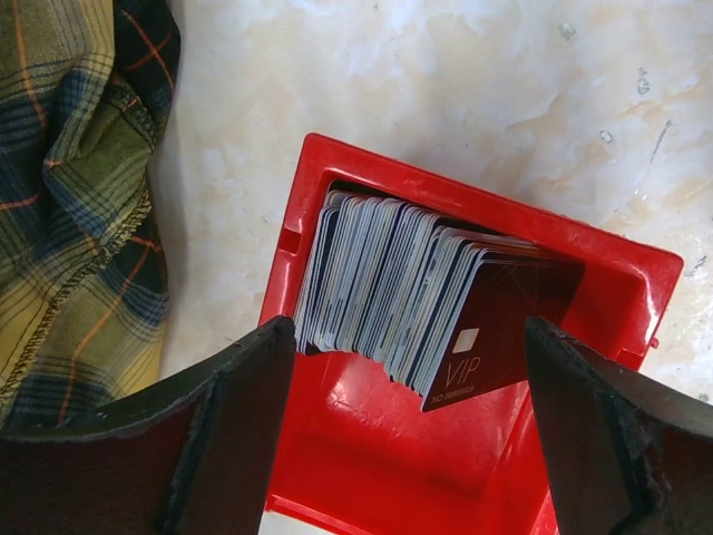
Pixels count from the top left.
**Question:** Camera distance of the point at 467,40?
**Answer:** Approximately 20.4 cm

**Question:** In the actual world, the point at 672,90 is how far from the point at 349,492?
**Answer:** Approximately 23.1 cm

**Question:** How far does the point at 349,492 lie from the point of view of this shot?
**Answer:** Approximately 23.5 cm

**Question:** I want to know how far the point at 690,415 is from the camera.
**Answer:** Approximately 7.2 cm

